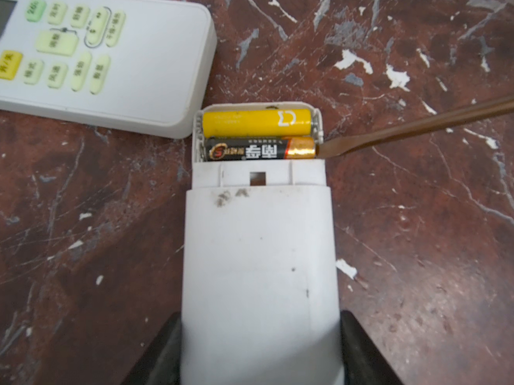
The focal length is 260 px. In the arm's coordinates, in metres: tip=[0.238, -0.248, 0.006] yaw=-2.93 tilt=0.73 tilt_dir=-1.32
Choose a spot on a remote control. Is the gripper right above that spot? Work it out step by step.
Remote control: pixel (259, 270)
Where the gripper would land: (263, 330)
Error right in the picture: about 0.000 m
Error up in the picture: about 0.019 m
Picture right, in the arm's axes = (cos(yaw), sin(yaw)) = (cos(-2.93), sin(-2.93)) = (-0.978, -0.210)
Picture up, in the arm's axes = (-sin(yaw), cos(yaw)) = (0.210, -0.978)
Move = error right * picture right + error up * picture up = 0.000 * (-0.978, -0.210) + 0.019 * (0.210, -0.978) = (0.004, -0.019) m
Goal = tip + move = (0.238, -0.248) + (0.004, -0.019) = (0.242, -0.267) m
Distance to move = sqrt(0.004^2 + (-0.019)^2) = 0.019 m
Lined up (within 0.02 m)? 0.019 < 0.02, so yes
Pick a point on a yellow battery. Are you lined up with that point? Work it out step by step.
Yellow battery: pixel (293, 120)
Where the gripper would land: (263, 330)
Error right in the picture: about 0.012 m
Error up in the picture: about 0.071 m
Picture right, in the arm's axes = (cos(yaw), sin(yaw)) = (cos(-2.93), sin(-2.93)) = (-0.978, -0.210)
Picture up, in the arm's axes = (-sin(yaw), cos(yaw)) = (0.210, -0.978)
Move = error right * picture right + error up * picture up = 0.012 * (-0.978, -0.210) + 0.071 * (0.210, -0.978) = (0.003, -0.072) m
Goal = tip + move = (0.238, -0.248) + (0.003, -0.072) = (0.241, -0.320) m
Distance to move = sqrt(0.003^2 + (-0.072)^2) = 0.072 m
Lined up (within 0.02 m)? 0.072 >= 0.02, so no
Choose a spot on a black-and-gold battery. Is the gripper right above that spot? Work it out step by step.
Black-and-gold battery: pixel (259, 149)
Where the gripper would land: (263, 330)
Error right in the picture: about -0.001 m
Error up in the picture: about 0.059 m
Picture right, in the arm's axes = (cos(yaw), sin(yaw)) = (cos(-2.93), sin(-2.93)) = (-0.978, -0.210)
Picture up, in the arm's axes = (-sin(yaw), cos(yaw)) = (0.210, -0.978)
Move = error right * picture right + error up * picture up = -0.001 * (-0.978, -0.210) + 0.059 * (0.210, -0.978) = (0.013, -0.057) m
Goal = tip + move = (0.238, -0.248) + (0.013, -0.057) = (0.251, -0.305) m
Distance to move = sqrt(0.013^2 + (-0.057)^2) = 0.058 m
Lined up (within 0.02 m)? 0.058 >= 0.02, so no
